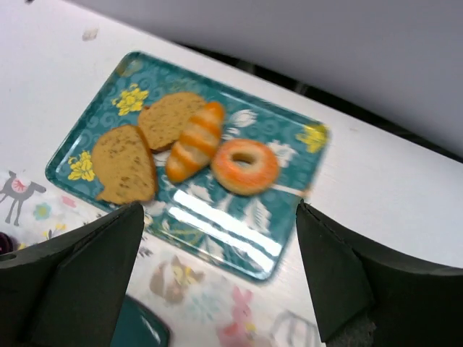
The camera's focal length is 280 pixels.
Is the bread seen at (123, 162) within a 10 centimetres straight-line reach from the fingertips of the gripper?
No.
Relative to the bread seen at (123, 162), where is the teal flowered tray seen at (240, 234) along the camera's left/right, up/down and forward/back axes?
Right by 16.6 centimetres, down by 10.3 centimetres and forward by 0.4 centimetres.
